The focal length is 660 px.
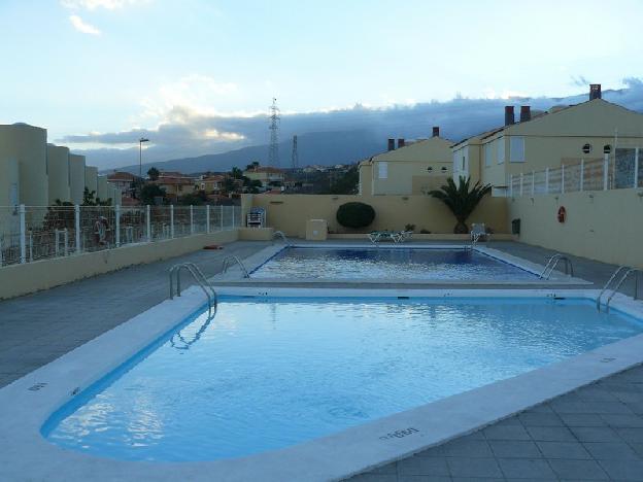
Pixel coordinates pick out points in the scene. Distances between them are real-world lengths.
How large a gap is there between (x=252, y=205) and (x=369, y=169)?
27.8 metres

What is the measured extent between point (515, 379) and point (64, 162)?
3399cm

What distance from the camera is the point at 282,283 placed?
42.9 ft

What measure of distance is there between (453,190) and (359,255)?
833cm

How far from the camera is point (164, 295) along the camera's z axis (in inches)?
465

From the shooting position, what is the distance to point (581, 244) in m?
19.7

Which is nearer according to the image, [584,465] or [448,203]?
[584,465]

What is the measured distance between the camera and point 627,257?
16697 millimetres

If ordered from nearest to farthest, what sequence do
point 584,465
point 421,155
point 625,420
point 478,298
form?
point 584,465
point 625,420
point 478,298
point 421,155

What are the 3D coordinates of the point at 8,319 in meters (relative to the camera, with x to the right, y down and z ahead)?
(-4.37, 1.10, 9.23)

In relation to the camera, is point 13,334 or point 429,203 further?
point 429,203

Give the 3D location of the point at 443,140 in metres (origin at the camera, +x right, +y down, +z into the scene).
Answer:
(8.97, -7.38, 48.43)

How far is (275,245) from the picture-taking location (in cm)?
2444

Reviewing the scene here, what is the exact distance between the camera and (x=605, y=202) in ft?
59.4

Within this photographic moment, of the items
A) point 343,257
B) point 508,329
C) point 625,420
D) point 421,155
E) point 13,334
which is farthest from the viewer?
point 421,155

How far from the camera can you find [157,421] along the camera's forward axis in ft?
19.3

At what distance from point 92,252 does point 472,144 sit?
82.5 ft

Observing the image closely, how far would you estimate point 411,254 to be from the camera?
22.6 metres

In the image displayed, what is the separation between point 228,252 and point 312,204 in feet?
32.5

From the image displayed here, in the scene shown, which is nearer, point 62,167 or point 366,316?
point 366,316

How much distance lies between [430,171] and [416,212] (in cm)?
1880

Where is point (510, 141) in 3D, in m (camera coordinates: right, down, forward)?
(8.61, -4.53, 30.02)

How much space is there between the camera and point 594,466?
416 cm
